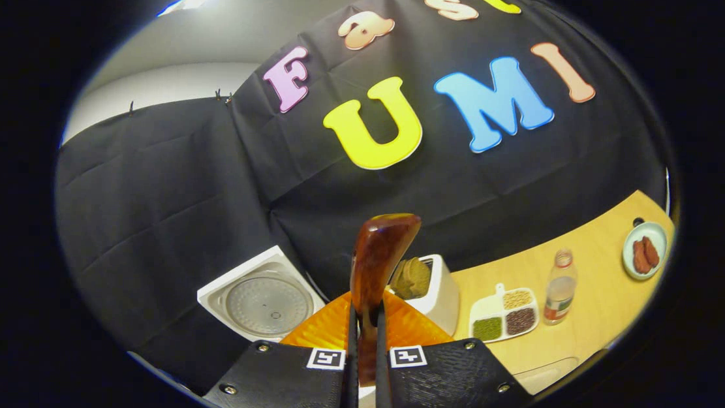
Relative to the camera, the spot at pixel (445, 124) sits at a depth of 59.1 cm.
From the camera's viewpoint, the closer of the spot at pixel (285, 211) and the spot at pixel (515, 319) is the spot at pixel (515, 319).
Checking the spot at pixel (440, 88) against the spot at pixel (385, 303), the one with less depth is the spot at pixel (385, 303).
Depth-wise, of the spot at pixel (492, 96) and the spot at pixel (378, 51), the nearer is the spot at pixel (492, 96).
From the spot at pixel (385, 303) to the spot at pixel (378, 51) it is 84.9 cm.
